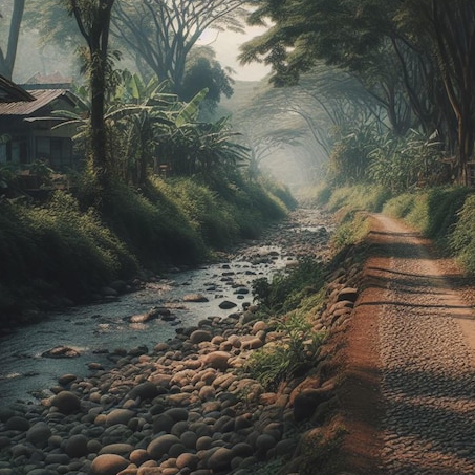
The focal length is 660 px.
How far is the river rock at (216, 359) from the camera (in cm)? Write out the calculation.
Opposite edges: (203, 361), (229, 361)
Physical size: about 35.9 cm
Size in the image = 229 - 203 = 26 px
Depth = focal length * physical size / size in the image = 660 * 35.9 / 26 = 911.3 cm
